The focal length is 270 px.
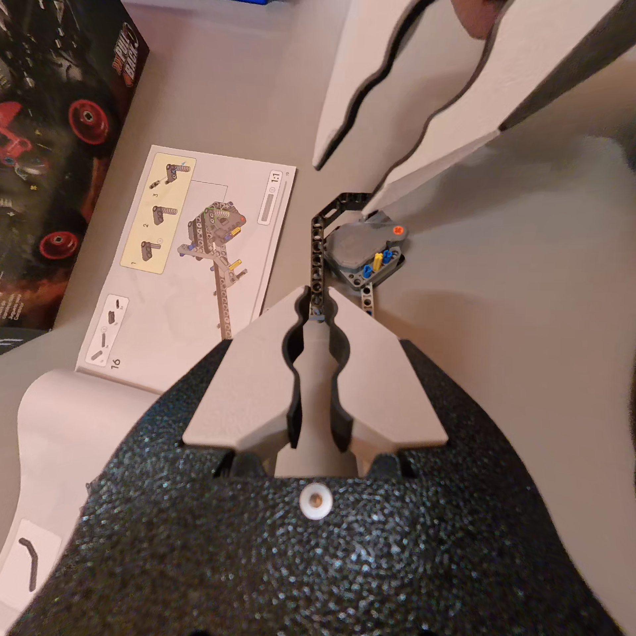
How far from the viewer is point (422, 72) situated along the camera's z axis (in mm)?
221

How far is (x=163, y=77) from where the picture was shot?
9.30 inches

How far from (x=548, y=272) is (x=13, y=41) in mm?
367

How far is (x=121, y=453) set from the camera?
0.201 feet

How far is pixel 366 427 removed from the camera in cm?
6.7

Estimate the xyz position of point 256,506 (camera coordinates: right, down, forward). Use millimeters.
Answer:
(-11, 35, 49)

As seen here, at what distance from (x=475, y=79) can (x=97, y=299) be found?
0.884 ft

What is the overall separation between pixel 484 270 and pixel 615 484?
15.8 centimetres

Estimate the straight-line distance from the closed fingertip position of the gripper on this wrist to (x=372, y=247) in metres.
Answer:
0.050

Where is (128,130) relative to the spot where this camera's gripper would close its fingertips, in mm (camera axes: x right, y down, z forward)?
(-164, -148, 78)

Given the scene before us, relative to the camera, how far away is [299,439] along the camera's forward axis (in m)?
0.186

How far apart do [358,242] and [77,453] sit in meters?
0.225

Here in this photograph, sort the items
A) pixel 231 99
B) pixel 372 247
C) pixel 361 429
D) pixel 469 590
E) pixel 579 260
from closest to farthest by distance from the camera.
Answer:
1. pixel 469 590
2. pixel 361 429
3. pixel 372 247
4. pixel 579 260
5. pixel 231 99

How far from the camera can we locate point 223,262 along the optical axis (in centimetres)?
20.8

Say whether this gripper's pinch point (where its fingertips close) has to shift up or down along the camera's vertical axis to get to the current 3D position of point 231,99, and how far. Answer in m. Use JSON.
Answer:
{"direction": "up", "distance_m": 0.173}

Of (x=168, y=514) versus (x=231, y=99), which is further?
(x=231, y=99)

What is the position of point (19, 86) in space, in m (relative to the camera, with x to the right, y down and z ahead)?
(-0.181, -0.140, 0.161)

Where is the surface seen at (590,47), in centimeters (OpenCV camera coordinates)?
(8.8, -8.8, 8.6)

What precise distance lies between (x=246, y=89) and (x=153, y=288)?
0.186 metres

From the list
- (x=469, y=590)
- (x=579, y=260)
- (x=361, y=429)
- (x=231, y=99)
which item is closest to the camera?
(x=469, y=590)

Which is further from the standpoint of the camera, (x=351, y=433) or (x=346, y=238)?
(x=346, y=238)

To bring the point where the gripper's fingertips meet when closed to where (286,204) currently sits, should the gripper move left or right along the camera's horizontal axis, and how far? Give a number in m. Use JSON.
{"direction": "left", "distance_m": 0.025}

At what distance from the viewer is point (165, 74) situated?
0.236m

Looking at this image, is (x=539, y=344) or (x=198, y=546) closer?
(x=198, y=546)

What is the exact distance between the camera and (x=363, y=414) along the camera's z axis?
7.1 centimetres

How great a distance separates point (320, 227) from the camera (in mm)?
159

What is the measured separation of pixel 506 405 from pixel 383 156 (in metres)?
0.206
